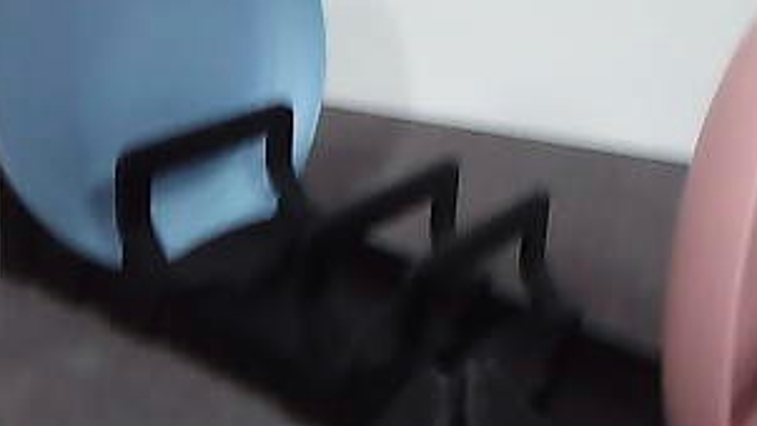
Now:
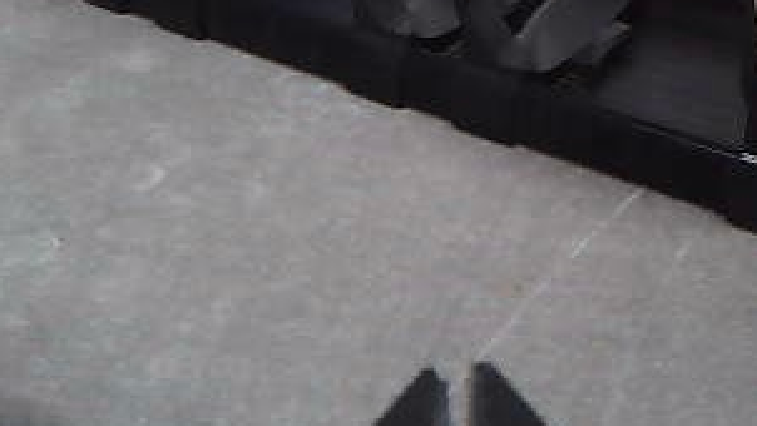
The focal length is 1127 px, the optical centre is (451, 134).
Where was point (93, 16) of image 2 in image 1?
[49, 308]
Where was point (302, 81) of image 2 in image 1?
[239, 397]
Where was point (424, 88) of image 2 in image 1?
[357, 422]
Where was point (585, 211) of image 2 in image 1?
out of view
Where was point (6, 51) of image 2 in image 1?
out of view
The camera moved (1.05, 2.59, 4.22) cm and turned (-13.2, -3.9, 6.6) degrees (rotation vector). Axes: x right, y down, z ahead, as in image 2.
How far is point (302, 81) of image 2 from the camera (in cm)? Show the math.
Match in image 1: (239, 397)
Lens distortion: small
Without the rotation = (239, 397) rotated by (13.2, 3.9, -6.6) degrees = (338, 149)
Disparity in y = 149 - 81 = 68 px
Pixels from centre = 149 - 134 = 15 px
Depth = (focal length · move down - pixels from centre · move ahead) / disparity = (1127 · 2.59 - 15 · 4.22) / 68 = (2918.93 - 63.3) / 68 = 2855.63 / 68 = 42.0 cm
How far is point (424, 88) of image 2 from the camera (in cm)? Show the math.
Match in image 1: (357, 422)
Lens distortion: small
Without the rotation = (357, 422) rotated by (13.2, 3.9, -6.6) degrees = (454, 161)
Disparity in y = 161 - 88 = 73 px
Pixels from centre = 161 - 134 = 27 px
Depth = (focal length · move down - pixels from centre · move ahead) / disparity = (1127 · 2.59 - 27 · 4.22) / 73 = (2918.93 - 113.94) / 73 = 2804.99 / 73 = 38.4 cm
